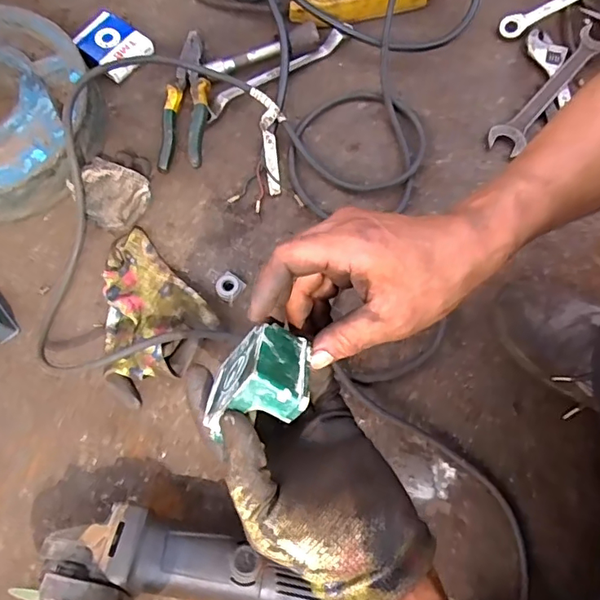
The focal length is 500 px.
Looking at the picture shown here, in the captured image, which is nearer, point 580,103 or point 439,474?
point 580,103

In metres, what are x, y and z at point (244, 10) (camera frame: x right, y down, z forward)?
(-0.070, -0.365, 0.630)

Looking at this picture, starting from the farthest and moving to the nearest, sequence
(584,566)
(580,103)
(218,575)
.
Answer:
(584,566) > (218,575) > (580,103)

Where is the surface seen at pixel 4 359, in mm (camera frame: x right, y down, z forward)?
(-310, 63, 524)

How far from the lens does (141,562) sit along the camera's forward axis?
0.417m

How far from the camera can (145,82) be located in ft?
2.045

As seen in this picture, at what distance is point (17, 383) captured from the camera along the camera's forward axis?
1.695 feet

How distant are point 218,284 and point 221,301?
2.2 centimetres

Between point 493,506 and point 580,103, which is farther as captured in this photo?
point 493,506

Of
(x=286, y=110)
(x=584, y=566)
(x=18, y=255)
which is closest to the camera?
(x=584, y=566)

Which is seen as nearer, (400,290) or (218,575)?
(400,290)

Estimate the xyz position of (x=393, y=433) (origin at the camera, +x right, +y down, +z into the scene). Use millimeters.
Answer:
(97, 138, 519)

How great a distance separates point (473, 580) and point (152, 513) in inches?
12.23

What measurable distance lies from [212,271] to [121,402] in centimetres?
16.8

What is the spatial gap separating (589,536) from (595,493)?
42 mm

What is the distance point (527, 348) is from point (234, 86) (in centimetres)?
43.9

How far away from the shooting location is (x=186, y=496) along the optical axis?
0.494m

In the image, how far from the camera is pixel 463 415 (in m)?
0.522

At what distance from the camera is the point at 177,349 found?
519 millimetres

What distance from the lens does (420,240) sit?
0.303 m

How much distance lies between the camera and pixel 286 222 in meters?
0.575

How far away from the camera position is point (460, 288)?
1.017ft

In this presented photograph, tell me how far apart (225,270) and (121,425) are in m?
0.195
